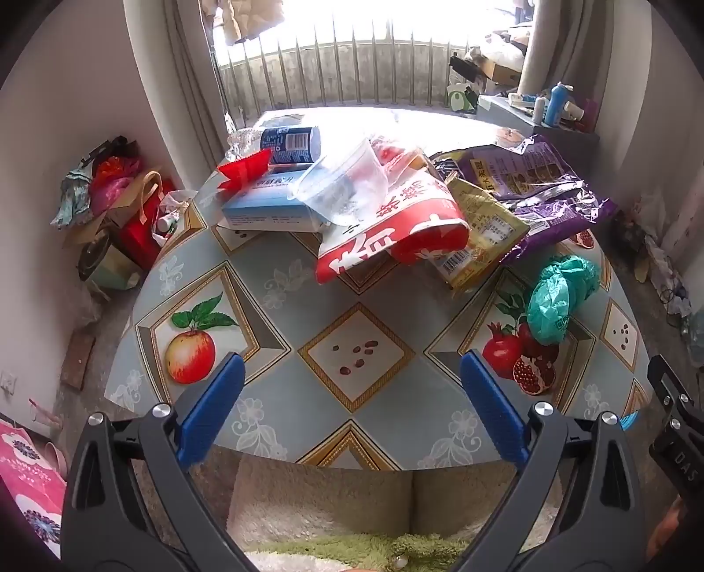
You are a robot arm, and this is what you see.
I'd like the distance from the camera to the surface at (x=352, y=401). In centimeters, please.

18.3 cm.

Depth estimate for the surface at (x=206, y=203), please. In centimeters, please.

34.3 cm.

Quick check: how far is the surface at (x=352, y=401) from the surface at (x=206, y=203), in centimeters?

33.3 cm.

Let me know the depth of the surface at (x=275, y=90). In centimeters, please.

182.2 cm.

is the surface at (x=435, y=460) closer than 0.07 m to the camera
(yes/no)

No.

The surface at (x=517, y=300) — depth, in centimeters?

22.1 cm.

